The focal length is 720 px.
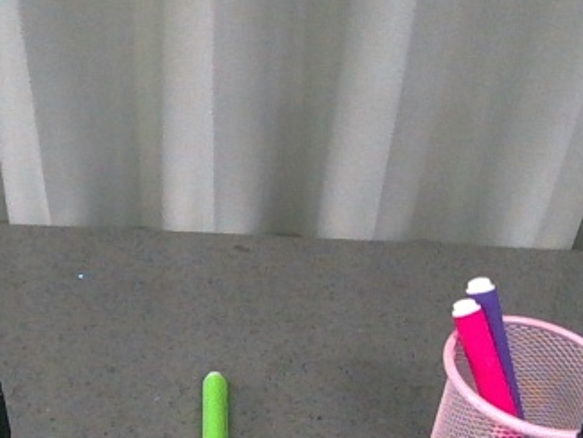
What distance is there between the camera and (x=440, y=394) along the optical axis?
1.612 ft

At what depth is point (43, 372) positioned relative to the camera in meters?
0.47

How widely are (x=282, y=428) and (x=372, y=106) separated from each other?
0.936 ft

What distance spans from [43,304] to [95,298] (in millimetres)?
41

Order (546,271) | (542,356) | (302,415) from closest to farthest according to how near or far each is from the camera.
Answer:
1. (542,356)
2. (302,415)
3. (546,271)

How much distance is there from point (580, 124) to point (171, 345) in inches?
15.19

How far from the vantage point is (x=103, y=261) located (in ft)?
1.99

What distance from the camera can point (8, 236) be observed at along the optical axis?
0.63m

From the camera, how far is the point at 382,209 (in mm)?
663

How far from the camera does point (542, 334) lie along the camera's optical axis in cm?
40.5

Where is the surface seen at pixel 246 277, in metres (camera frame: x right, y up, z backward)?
(-0.039, -0.050, -0.604)

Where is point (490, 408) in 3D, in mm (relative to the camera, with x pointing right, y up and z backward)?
(93, -89, -342)

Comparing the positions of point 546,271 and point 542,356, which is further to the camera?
point 546,271

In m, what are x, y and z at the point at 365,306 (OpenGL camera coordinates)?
(0.058, -0.070, -0.581)

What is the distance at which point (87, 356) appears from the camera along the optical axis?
0.49 meters

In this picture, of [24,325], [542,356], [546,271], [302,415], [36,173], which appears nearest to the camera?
[542,356]

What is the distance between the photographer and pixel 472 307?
1.150 ft

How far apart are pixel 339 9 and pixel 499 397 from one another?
355mm

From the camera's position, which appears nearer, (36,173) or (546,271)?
(36,173)

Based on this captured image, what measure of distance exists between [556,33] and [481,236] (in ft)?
0.65

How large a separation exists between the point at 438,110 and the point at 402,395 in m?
0.26

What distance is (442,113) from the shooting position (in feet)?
2.11
